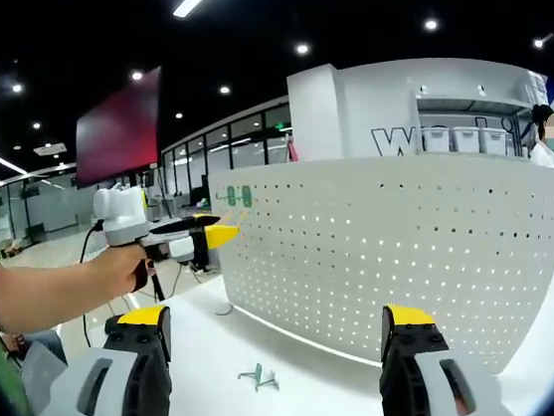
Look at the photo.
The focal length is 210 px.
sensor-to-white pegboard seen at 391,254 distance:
26 cm
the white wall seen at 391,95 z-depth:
211 cm
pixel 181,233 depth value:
26 cm
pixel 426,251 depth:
22 cm
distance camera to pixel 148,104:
53 cm
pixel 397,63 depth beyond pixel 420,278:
171 cm
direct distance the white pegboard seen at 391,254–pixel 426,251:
5 cm
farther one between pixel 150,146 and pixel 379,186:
pixel 150,146
